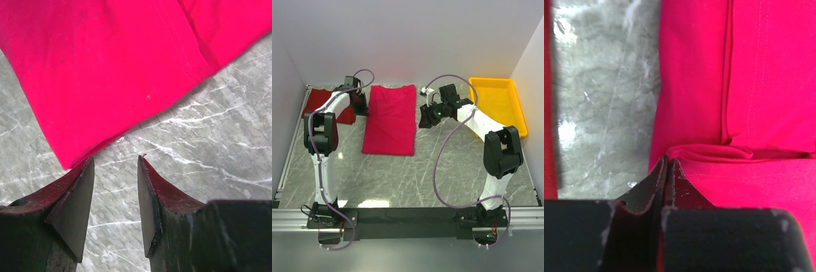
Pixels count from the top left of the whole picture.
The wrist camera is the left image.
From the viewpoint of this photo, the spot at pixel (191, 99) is 24 centimeters away.
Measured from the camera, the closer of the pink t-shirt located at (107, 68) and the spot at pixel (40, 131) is the pink t-shirt located at (107, 68).
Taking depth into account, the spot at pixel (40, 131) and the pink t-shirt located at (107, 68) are 13 centimeters apart.
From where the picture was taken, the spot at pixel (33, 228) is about 5 centimeters away.
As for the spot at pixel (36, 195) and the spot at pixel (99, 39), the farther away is the spot at pixel (99, 39).
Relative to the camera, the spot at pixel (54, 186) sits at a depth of 9 centimeters.
